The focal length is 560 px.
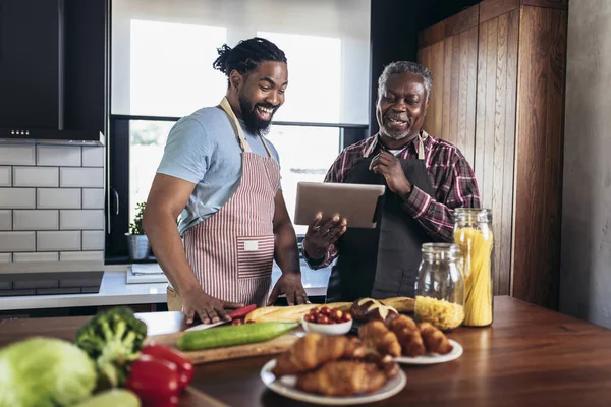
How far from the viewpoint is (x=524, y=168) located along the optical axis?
2498mm

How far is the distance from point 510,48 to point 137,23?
1.86 metres

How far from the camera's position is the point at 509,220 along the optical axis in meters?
2.53

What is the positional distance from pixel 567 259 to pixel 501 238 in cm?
31

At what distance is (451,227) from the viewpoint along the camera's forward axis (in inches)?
73.4

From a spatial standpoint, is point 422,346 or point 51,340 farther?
point 422,346

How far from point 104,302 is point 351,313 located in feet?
4.37

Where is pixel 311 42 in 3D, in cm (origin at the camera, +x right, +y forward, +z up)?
(3, 320, 92)

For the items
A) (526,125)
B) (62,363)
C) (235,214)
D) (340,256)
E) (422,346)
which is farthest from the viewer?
(526,125)

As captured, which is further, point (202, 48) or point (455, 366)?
point (202, 48)

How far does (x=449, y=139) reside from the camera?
10.0 feet

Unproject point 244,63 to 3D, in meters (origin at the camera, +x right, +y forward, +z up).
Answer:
(-0.20, 1.81, 0.45)

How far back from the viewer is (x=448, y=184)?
6.66ft

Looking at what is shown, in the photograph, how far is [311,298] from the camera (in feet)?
8.71

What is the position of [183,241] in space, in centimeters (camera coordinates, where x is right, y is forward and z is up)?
(-38, 175, -12)

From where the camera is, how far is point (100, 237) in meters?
2.91

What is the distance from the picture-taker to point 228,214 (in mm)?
1727

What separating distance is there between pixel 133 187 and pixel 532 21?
2166 mm

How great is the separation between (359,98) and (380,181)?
1360 mm

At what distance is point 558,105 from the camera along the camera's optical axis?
253 centimetres

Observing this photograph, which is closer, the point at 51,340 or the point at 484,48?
the point at 51,340

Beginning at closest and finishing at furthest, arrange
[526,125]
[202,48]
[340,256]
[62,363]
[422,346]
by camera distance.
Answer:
[62,363]
[422,346]
[340,256]
[526,125]
[202,48]

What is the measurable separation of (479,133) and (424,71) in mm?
823
